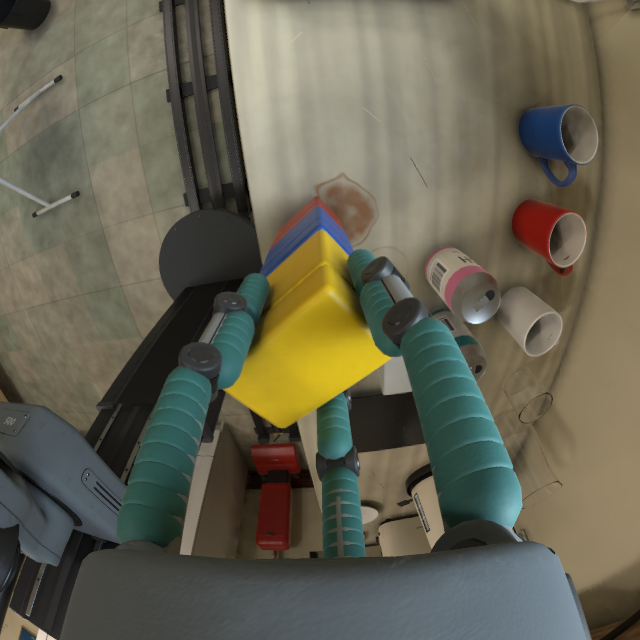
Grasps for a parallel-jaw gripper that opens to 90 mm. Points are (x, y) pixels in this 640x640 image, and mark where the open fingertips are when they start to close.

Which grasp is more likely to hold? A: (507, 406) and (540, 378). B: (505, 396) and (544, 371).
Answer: A

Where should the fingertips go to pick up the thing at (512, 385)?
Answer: [[507, 404], [543, 377]]

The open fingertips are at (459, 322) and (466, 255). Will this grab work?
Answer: Yes

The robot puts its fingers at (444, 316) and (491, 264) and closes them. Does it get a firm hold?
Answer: Yes

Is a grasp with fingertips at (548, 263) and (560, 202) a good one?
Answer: Yes

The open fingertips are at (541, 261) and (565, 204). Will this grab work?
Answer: Yes

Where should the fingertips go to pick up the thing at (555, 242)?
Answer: [[544, 262], [564, 204]]

